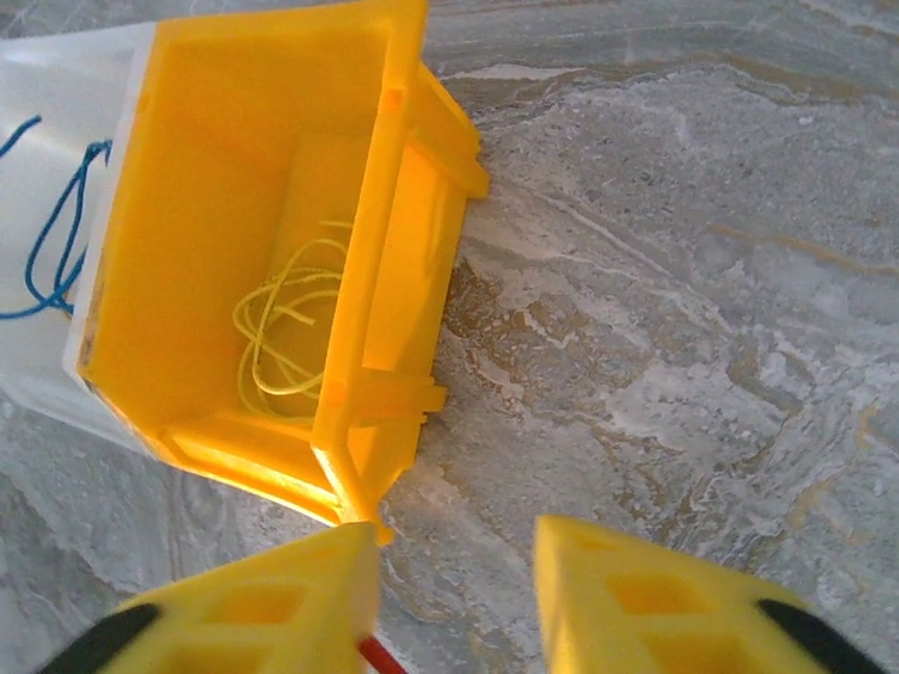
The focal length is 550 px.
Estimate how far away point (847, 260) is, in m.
0.18
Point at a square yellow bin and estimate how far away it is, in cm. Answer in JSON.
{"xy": [301, 172], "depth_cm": 26.9}
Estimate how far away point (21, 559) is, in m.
0.33
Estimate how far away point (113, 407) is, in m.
0.22
